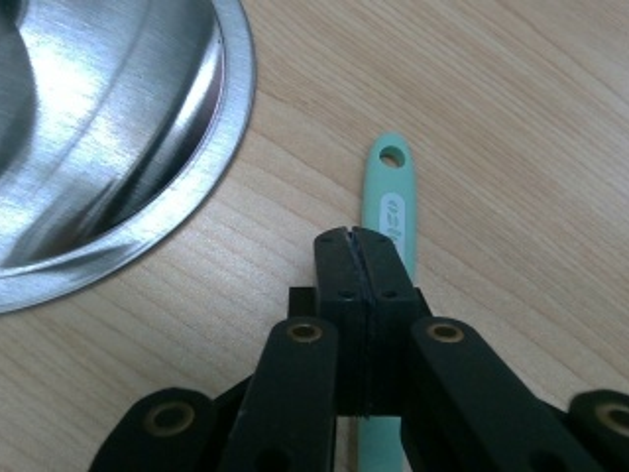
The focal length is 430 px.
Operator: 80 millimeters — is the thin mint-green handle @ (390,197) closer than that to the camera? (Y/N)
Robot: N
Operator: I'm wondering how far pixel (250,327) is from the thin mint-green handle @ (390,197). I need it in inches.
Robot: 2 inches
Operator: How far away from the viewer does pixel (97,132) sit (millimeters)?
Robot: 118 millimeters
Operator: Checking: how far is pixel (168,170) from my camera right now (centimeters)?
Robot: 12 centimeters
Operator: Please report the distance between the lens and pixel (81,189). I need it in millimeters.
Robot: 113 millimeters
